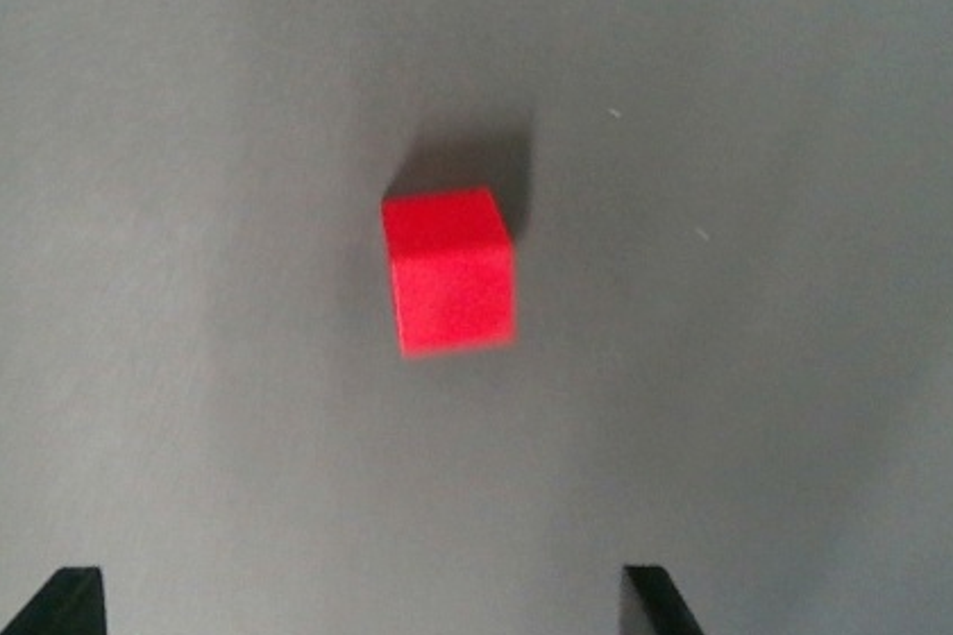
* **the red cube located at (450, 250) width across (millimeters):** 35
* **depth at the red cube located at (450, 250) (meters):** 0.246
